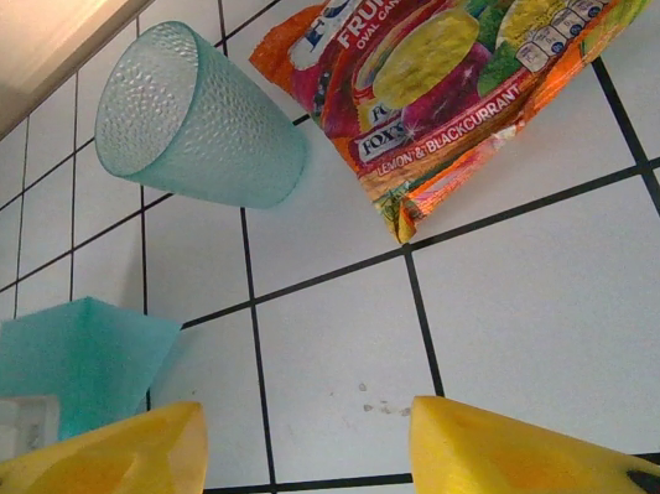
1. Would a rightward sideways sweep of the gripper, in the camera's view, be the direction that could clip the pale translucent blue cup?
no
2. An arrow drawn on the photo from the pale translucent blue cup to the red-and-yellow snack packet near (456, 67) points which way horizontally, right or left?
right
